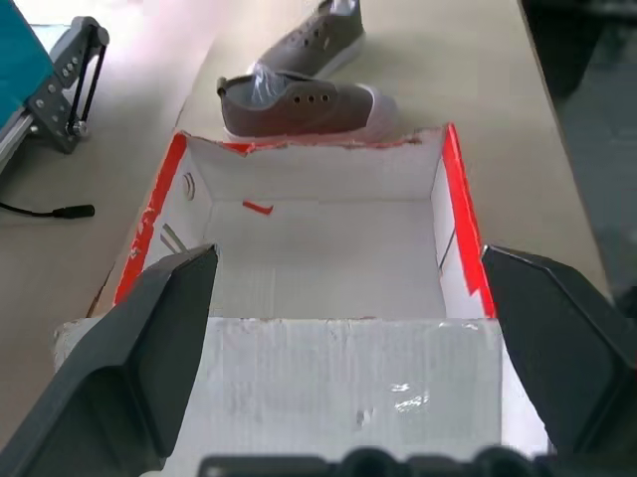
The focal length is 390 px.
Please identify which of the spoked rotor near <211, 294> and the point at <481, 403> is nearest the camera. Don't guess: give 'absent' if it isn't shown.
absent
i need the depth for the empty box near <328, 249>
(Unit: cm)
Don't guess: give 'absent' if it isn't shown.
Approx. 31.0 cm.
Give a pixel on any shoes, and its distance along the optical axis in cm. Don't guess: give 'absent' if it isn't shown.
<300, 99>, 34.0 cm
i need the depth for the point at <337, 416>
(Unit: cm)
Approx. 18.9 cm.
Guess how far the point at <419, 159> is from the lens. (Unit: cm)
Approx. 28.6 cm.
